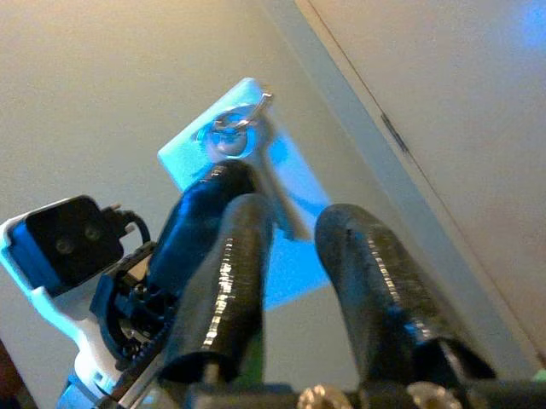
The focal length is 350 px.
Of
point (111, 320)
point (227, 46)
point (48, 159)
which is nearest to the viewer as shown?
point (111, 320)

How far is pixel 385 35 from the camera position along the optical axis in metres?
0.833

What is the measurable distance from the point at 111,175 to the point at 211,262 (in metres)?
0.657

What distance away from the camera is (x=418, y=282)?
65 millimetres

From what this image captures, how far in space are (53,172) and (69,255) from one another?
54.6cm

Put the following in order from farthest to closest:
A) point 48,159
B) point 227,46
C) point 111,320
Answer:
1. point 227,46
2. point 48,159
3. point 111,320

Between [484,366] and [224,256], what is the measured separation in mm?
54

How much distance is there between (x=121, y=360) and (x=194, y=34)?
78.9 centimetres

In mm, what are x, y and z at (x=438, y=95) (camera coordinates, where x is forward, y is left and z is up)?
(796, -381, 244)

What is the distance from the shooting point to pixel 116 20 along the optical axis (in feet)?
2.425

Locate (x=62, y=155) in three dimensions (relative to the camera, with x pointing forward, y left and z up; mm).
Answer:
(637, 389, 84)

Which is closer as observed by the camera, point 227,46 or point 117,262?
point 117,262

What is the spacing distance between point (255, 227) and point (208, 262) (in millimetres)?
15

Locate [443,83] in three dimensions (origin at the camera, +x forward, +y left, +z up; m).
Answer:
(0.780, -0.385, 0.265)

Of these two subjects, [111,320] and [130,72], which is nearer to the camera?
[111,320]

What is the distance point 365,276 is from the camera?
68mm

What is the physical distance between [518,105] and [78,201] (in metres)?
0.808

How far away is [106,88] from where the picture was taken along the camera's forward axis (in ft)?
2.295

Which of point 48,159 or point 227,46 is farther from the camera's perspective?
point 227,46

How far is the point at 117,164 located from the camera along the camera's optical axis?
664 mm

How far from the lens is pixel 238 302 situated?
0.202ft

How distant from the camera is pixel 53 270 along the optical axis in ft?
0.542

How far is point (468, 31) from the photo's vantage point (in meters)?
0.707
